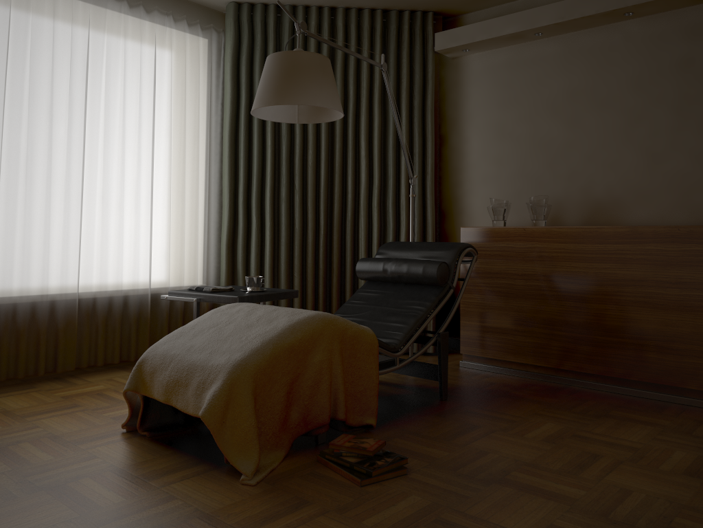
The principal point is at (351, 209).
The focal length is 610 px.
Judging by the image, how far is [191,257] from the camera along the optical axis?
13.6 ft

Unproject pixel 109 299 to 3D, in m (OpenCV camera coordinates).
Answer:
(-1.48, 0.55, 3.71)

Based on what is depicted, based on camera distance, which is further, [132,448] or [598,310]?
[598,310]

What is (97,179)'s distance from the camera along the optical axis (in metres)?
3.66

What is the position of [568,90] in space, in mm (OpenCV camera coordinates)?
(1409, -772, 3943)

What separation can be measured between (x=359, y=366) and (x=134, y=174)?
82.0 inches

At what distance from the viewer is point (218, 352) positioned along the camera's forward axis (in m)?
2.27

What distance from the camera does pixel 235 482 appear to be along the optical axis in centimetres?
203

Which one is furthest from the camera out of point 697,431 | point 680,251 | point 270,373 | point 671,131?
point 671,131

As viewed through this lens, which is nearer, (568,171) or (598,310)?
(598,310)

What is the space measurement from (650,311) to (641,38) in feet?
5.41

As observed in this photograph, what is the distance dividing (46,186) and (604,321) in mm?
3184

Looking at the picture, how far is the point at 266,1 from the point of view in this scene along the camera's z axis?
4.26 metres

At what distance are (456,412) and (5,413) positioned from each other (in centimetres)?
208

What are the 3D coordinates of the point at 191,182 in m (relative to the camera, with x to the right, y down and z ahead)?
(-1.10, -0.18, 4.16)

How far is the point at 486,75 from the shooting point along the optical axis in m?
4.35

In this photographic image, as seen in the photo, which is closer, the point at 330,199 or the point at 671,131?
the point at 671,131

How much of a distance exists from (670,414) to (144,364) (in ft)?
7.88

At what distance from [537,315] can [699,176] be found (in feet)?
3.93

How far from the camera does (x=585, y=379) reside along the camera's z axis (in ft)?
11.1

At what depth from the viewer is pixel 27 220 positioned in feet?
10.9

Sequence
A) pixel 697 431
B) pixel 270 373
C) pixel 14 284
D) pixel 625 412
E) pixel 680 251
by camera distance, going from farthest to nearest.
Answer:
1. pixel 14 284
2. pixel 680 251
3. pixel 625 412
4. pixel 697 431
5. pixel 270 373

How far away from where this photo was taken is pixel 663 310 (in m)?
3.11
